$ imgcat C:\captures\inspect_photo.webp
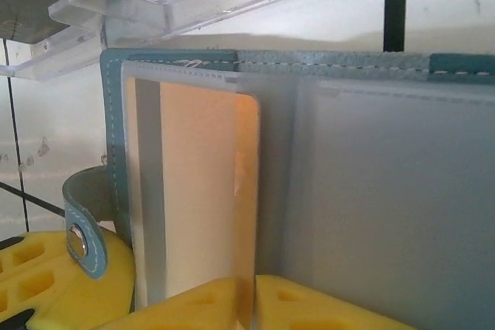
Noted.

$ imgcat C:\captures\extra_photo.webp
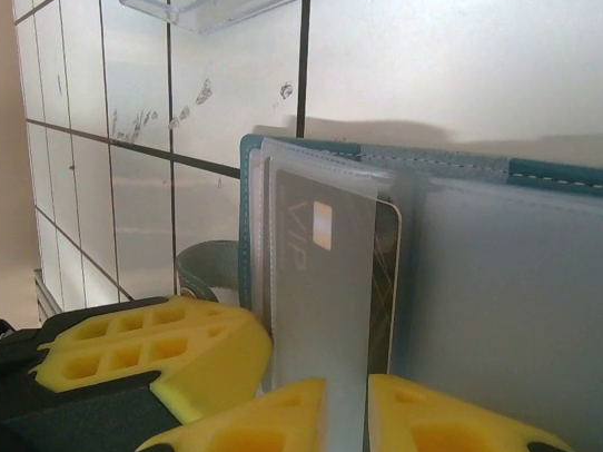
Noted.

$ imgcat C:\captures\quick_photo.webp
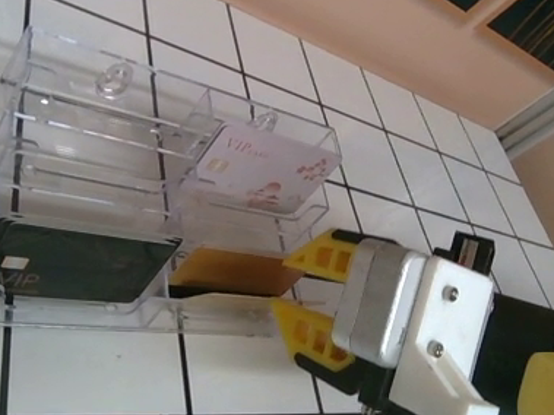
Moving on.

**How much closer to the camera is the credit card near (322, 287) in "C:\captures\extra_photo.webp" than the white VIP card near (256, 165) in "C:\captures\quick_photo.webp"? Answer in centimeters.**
21.5

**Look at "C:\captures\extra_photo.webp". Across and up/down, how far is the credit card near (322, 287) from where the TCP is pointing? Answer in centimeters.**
0.6 to the left; 0.8 up

